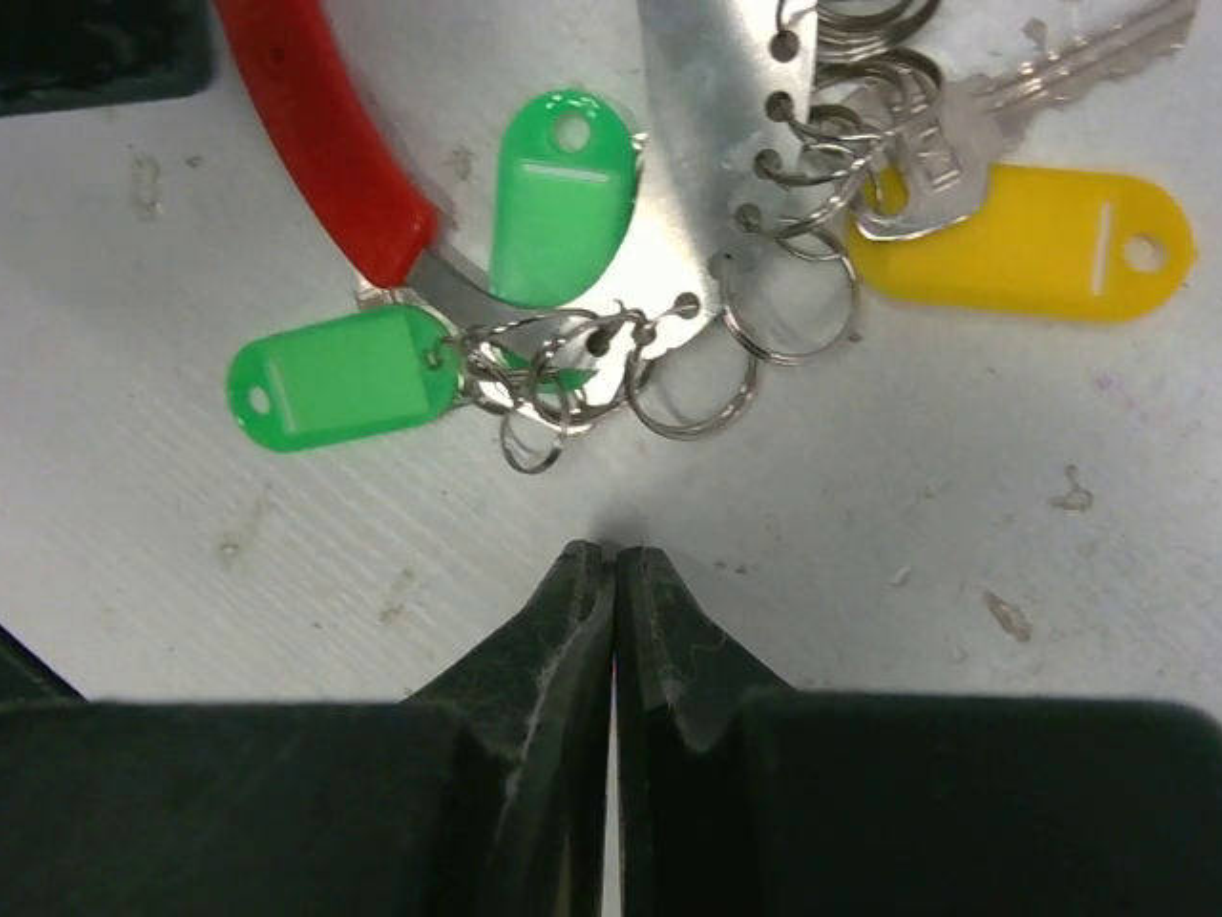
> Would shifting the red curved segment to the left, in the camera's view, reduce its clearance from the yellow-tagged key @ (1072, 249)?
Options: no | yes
no
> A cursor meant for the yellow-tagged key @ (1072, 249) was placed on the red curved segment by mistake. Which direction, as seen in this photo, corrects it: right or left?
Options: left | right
right
